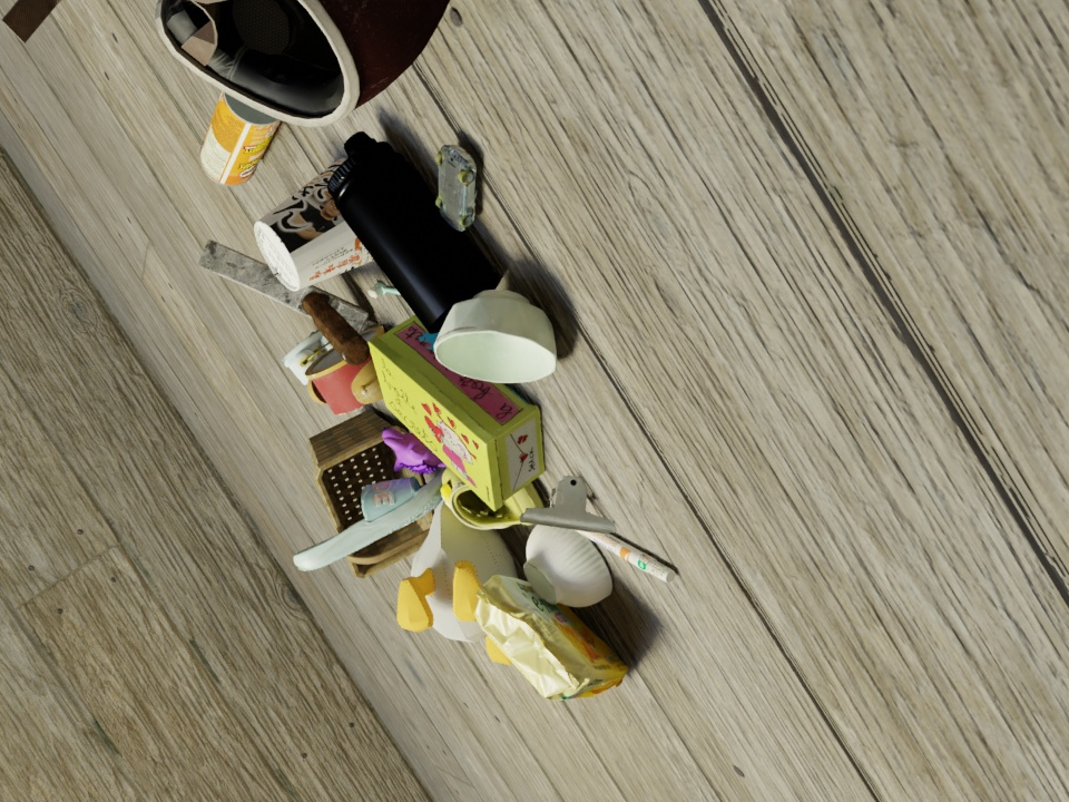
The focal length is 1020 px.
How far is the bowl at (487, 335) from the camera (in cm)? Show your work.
Opposite edges: (433, 345), (556, 345)
Actual size parallel to the image plane ≈ 11.7 cm
Size in the image = 556 - 433 = 123 px
Distance = focal length × actual size / size in the image = 1020 × 11.7 / 123 = 97.0 cm
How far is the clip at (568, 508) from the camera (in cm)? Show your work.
Opposite edges: (520, 517), (616, 528)
Actual size parallel to the image plane ≈ 10.3 cm
Size in the image = √((616 - 520)² + (528 - 517)²) = 97 px
Distance = focal length × actual size / size in the image = 1020 × 10.3 / 97 = 108.3 cm
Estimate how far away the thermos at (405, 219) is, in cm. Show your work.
Opposite edges: (347, 139), (468, 299)
Actual size parallel to the image plane ≈ 19.8 cm
Size in the image = √((468 - 347)² + (299 - 139)²) = 201 px
Distance = focal length × actual size / size in the image = 1020 × 19.8 / 201 = 100.5 cm
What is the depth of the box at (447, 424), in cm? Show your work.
Opposite edges: (384, 332), (536, 480)
Actual size parallel to the image plane ≈ 24.2 cm
Size in the image = √((536 - 384)² + (480 - 332)²) = 212 px
Distance = focal length × actual size / size in the image = 1020 × 24.2 / 212 = 116.4 cm
